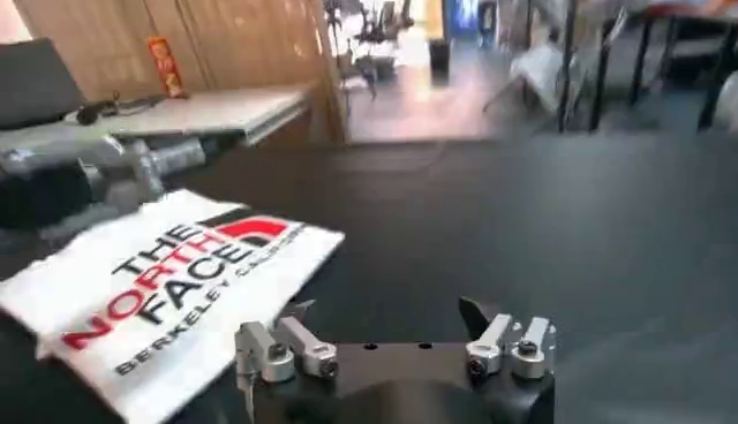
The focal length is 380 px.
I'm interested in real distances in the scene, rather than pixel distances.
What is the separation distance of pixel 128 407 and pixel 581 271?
1.199 feet

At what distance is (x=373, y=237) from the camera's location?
1.366ft

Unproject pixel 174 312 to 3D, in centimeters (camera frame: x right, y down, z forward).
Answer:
(-16.5, 8.0, 31.3)

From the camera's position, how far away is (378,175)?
0.565 metres

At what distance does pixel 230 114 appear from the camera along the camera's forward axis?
1.088m

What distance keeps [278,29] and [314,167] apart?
91.4 cm

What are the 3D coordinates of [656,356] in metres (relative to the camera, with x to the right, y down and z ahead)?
(0.191, 0.093, 0.248)

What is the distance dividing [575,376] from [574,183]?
0.314 meters

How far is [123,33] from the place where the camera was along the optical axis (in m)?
1.511

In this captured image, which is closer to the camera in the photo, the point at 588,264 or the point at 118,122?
the point at 588,264

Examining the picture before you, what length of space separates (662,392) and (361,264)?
245 millimetres

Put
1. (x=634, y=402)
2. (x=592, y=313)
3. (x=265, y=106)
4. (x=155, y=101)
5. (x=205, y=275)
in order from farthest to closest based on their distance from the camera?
(x=155, y=101) > (x=265, y=106) > (x=205, y=275) > (x=592, y=313) > (x=634, y=402)

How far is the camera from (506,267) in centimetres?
35.0

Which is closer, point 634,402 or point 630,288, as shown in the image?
point 634,402

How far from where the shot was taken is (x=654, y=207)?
16.26 inches

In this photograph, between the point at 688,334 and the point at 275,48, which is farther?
the point at 275,48

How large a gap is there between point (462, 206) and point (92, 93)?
1921 mm

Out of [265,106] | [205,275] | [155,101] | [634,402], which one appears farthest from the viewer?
[155,101]

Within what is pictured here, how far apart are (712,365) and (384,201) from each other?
13.56 inches

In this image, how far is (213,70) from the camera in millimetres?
1461

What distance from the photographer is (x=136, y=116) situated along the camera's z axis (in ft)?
4.051

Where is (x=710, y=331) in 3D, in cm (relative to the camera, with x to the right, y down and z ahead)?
(24.1, 8.1, 26.3)

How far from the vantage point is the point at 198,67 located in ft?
4.850
